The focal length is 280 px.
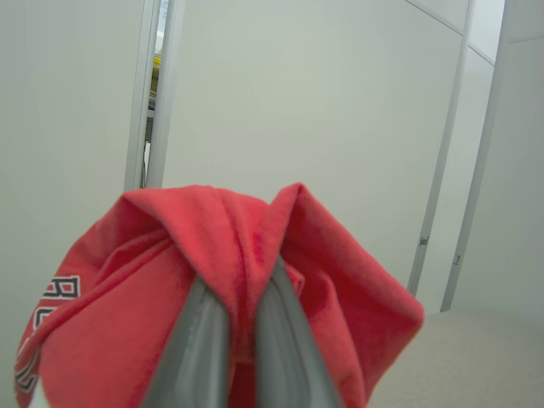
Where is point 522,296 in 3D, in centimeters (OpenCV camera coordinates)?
(75.7, 27.9, 87.8)

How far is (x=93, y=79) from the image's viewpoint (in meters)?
0.490

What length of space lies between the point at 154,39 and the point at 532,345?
0.999 m

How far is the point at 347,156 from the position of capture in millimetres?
866

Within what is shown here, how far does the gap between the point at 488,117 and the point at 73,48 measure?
1204 millimetres

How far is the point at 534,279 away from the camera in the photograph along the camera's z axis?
0.853 meters

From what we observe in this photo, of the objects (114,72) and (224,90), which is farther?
(224,90)

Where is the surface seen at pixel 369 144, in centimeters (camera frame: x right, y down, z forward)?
(30.3, -18.7, 90.3)

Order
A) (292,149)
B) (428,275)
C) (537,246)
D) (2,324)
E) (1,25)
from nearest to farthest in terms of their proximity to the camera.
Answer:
1. (1,25)
2. (2,324)
3. (292,149)
4. (537,246)
5. (428,275)

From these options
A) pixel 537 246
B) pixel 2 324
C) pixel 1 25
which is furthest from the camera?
pixel 537 246

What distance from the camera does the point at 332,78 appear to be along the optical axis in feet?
2.535

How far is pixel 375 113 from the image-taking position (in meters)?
0.884

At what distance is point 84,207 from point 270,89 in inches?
19.70

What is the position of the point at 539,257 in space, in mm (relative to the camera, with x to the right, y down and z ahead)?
(779, 156, 848)

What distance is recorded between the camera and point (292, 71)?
0.704m

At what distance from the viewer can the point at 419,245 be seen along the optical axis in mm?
1166

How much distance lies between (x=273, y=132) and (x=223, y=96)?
159mm

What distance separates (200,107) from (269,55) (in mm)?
215

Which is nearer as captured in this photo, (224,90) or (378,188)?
(224,90)

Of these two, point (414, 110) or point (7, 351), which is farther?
point (414, 110)

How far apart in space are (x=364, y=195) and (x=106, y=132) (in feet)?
2.523

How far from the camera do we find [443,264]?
1.105 meters

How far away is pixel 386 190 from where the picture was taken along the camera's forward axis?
996 millimetres
